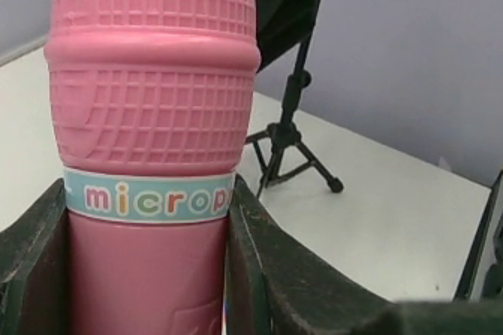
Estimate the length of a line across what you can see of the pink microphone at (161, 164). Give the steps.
Real span ≈ 3.4 cm
Edge pixels: (65, 164), (237, 164)
Span in pixels = 237 − 65 = 172 px
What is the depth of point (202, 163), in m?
0.11
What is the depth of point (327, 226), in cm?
69.6
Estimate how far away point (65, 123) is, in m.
0.11
